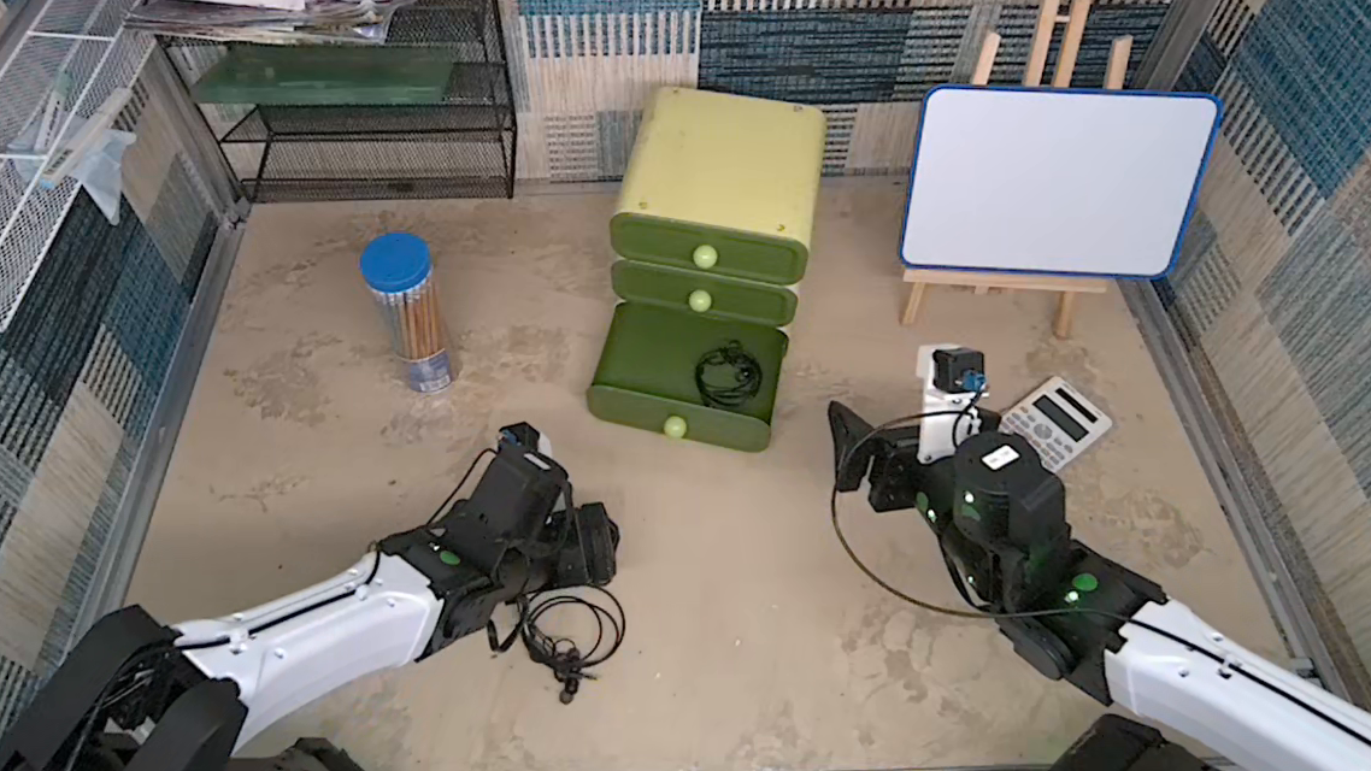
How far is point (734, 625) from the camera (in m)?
0.868
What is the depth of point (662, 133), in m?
0.973
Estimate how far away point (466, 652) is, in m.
0.857
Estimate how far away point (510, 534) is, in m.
0.700
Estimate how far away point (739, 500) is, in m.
0.954
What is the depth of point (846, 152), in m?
1.250
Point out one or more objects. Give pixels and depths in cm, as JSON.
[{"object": "black earphones round coil", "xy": [725, 374], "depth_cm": 103.3}, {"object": "black earphones large loop", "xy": [701, 365], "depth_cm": 103.5}, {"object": "white calculator", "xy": [1061, 425], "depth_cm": 98.3}, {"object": "small whiteboard on easel", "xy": [1013, 187], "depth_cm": 99.6}, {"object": "green sheet on shelf", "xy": [234, 78], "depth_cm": 102.2}, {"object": "green three-drawer cabinet", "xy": [711, 225], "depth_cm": 88.9}]
